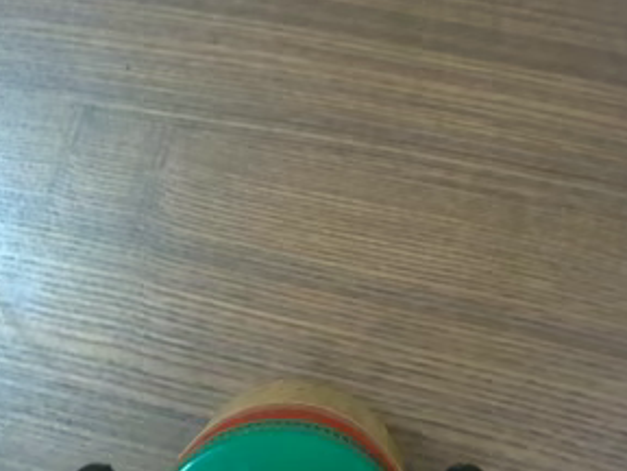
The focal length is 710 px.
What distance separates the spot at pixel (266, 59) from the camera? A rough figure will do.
The distance from the camera to the spot at pixel (266, 59) is 282 millimeters.
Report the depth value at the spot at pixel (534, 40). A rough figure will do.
The spot at pixel (534, 40) is at a depth of 283 millimeters.
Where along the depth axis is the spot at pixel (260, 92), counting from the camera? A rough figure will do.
The camera sees the spot at pixel (260, 92) at a depth of 278 millimeters.
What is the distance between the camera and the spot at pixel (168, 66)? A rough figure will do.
In this image, the depth of the spot at pixel (168, 66) is roughly 281 millimeters.
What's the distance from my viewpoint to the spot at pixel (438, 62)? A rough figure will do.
The camera sees the spot at pixel (438, 62) at a depth of 281 millimeters.
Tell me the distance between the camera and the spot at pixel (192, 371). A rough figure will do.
From the lens, the spot at pixel (192, 371) is about 249 millimeters away.
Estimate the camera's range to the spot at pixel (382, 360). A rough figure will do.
The scene depth at the spot at pixel (382, 360) is 250 millimeters.
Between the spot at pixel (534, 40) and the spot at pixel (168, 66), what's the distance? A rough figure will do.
Going straight from the spot at pixel (534, 40) to the spot at pixel (168, 66) covers 145 millimeters.
